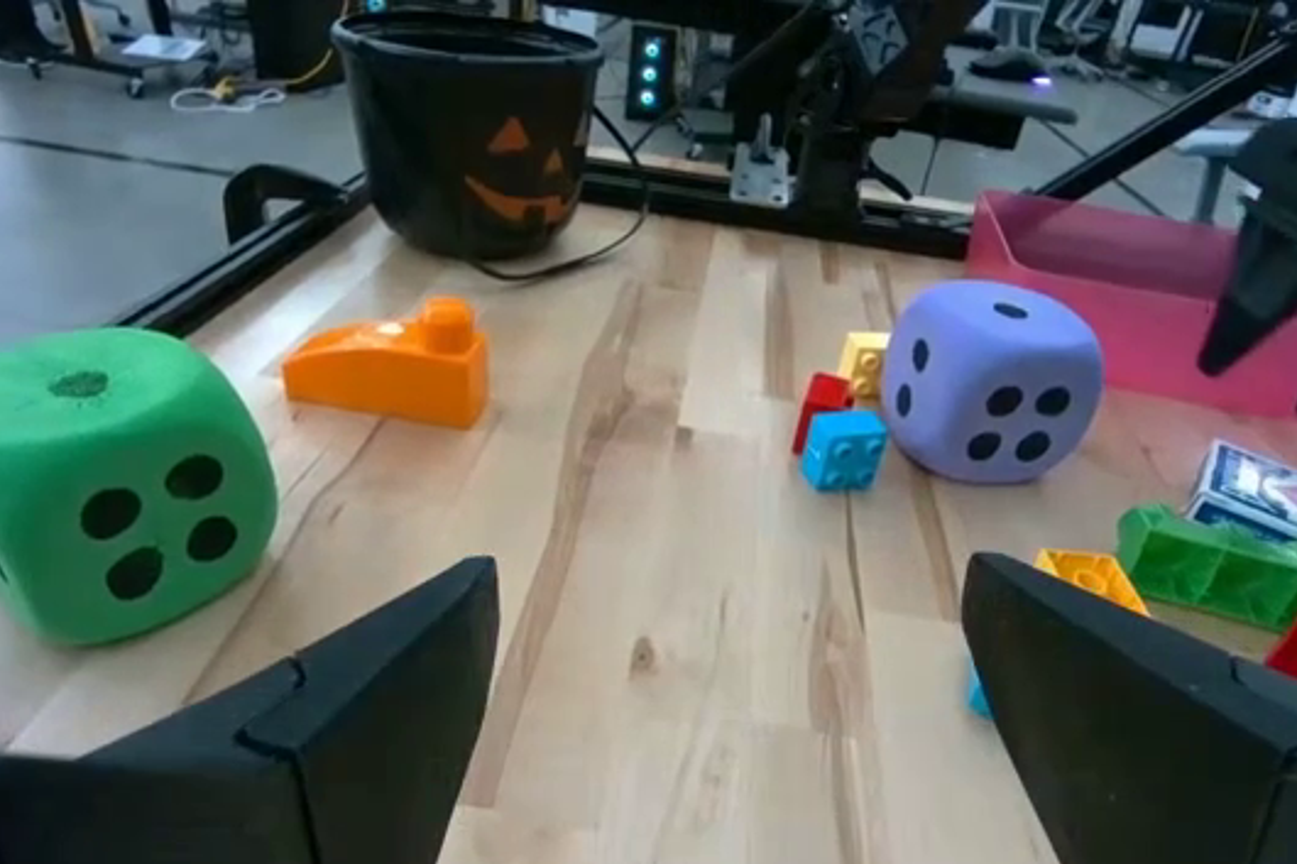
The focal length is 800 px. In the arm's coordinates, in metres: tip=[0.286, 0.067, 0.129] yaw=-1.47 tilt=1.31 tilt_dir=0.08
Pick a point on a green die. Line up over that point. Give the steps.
Green die: at (81, 439)
Going straight down, the gripper lands: below the picture
Offset right in the picture ≈ -0.175 m
Offset up in the picture ≈ 0.108 m
Picture right, in the arm's axes = (cos(yaw), sin(yaw)) = (cos(-1.47), sin(-1.47)) = (0.101, -0.995)
Picture up, in the arm's axes = (-sin(yaw), cos(yaw)) = (0.995, 0.101)
Move = offset right × picture right + offset up × picture up = -0.175 × (0.101, -0.995) + 0.108 × (0.995, 0.101) = (0.090, 0.185) m
Goal = tip + move = (0.286, 0.067) + (0.090, 0.185) = (0.376, 0.252) m
Length of the move = √(0.090² + 0.185²) = 0.206 m
Lined up already (within 0.02 m)? 0.206 ≥ 0.02, so no
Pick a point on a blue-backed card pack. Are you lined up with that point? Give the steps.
Blue-backed card pack: at (1261, 498)
Going straight down, the gripper lands: below the picture
Offset right in the picture ≈ 0.291 m
Offset up in the picture ≈ 0.222 m
Picture right, in the arm's axes = (cos(yaw), sin(yaw)) = (cos(-1.47), sin(-1.47)) = (0.101, -0.995)
Picture up, in the arm's axes = (-sin(yaw), cos(yaw)) = (0.995, 0.101)
Move = offset right × picture right + offset up × picture up = 0.291 × (0.101, -0.995) + 0.222 × (0.995, 0.101) = (0.250, -0.267) m
Goal = tip + move = (0.286, 0.067) + (0.250, -0.267) = (0.536, -0.200) m
Length of the move = √(0.250² + (-0.267)²) = 0.366 m
Lined up (within 0.02 m)? 0.366 ≥ 0.02, so no
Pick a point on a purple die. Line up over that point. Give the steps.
Purple die: at (994, 353)
Going straight down, the gripper lands: below the picture
Offset right in the picture ≈ 0.145 m
Offset up in the picture ≈ 0.242 m
Picture right, in the arm's axes = (cos(yaw), sin(yaw)) = (cos(-1.47), sin(-1.47)) = (0.101, -0.995)
Picture up, in the arm's axes = (-sin(yaw), cos(yaw)) = (0.995, 0.101)
Move = offset right × picture right + offset up × picture up = 0.145 × (0.101, -0.995) + 0.242 × (0.995, 0.101) = (0.255, -0.120) m
Goal = tip + move = (0.286, 0.067) + (0.255, -0.120) = (0.541, -0.053) m
Length of the move = √(0.255² + (-0.120)²) = 0.282 m
Lined up already (within 0.02 m)? 0.282 ≥ 0.02, so no
